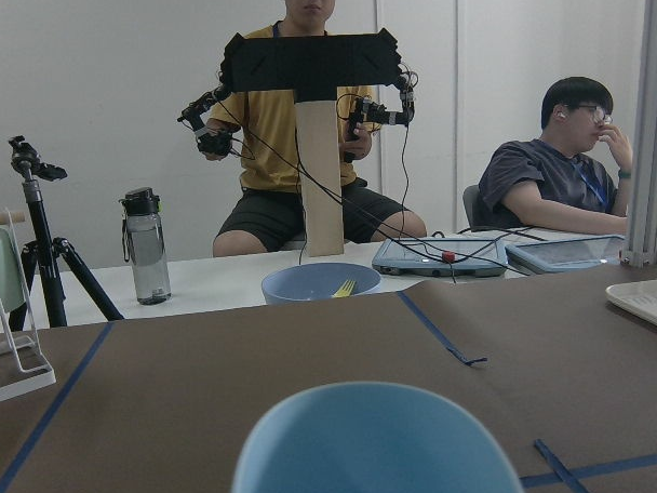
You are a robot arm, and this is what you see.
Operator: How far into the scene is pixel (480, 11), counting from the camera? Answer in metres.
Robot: 2.503 m
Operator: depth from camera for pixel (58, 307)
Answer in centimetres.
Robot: 76.1 cm
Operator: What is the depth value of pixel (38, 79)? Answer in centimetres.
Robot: 218.8 cm
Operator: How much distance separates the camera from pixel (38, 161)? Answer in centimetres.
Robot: 77.5 cm
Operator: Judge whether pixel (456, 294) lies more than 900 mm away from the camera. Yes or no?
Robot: No
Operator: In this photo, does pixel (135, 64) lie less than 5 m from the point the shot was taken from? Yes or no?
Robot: Yes
